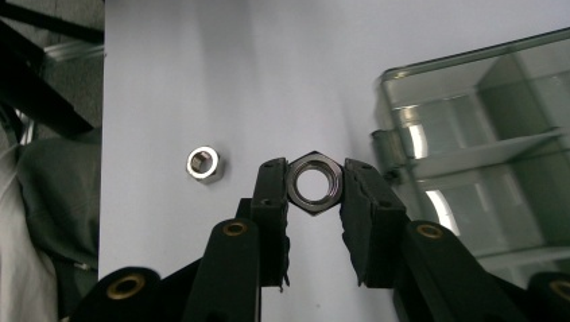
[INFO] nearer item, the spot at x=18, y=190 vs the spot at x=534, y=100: the spot at x=534, y=100
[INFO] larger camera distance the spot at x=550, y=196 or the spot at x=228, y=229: the spot at x=550, y=196
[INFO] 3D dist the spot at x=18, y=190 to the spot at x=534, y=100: 0.417 meters
